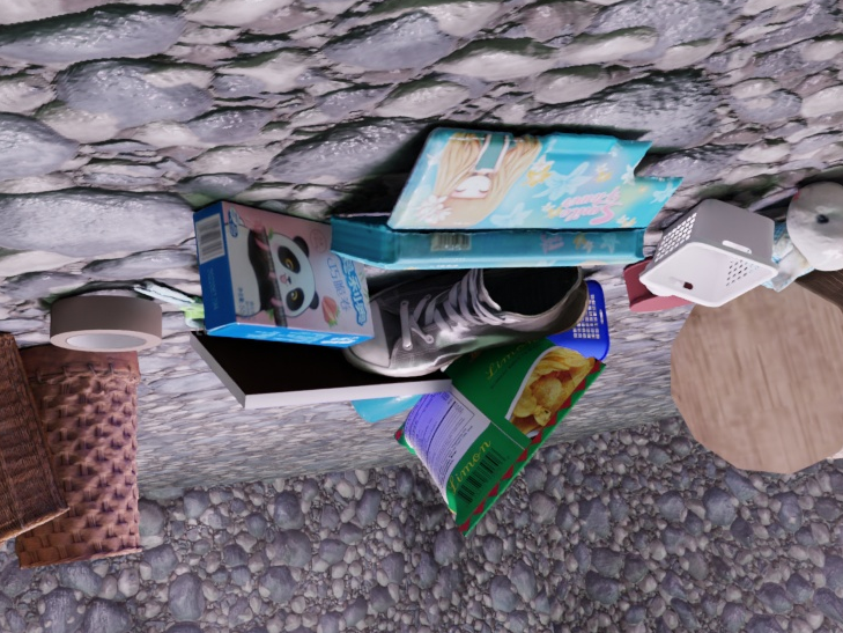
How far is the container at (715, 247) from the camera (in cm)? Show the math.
Edges: (639, 274), (776, 274)
Real span ≈ 12.0 cm
Span in the image = 776 − 639 = 137 px
Focal length ≈ 1060 px
Distance from the camera = focal length × real span ÷ span in the image = 1060 × 12.0 ÷ 137 = 92.8 cm
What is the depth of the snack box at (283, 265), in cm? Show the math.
Edges: (199, 276), (365, 276)
Real span ≈ 12.0 cm
Span in the image = 365 − 199 = 166 px
Distance from the camera = focal length × real span ÷ span in the image = 1060 × 12.0 ÷ 166 = 76.6 cm
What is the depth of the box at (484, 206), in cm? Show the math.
Edges: (333, 217), (656, 215)
Real span ≈ 23.0 cm
Span in the image = √((656 − 333)² + (217 − 215)²) = 323 px
Distance from the camera = focal length × real span ÷ span in the image = 1060 × 23.0 ÷ 323 = 75.5 cm
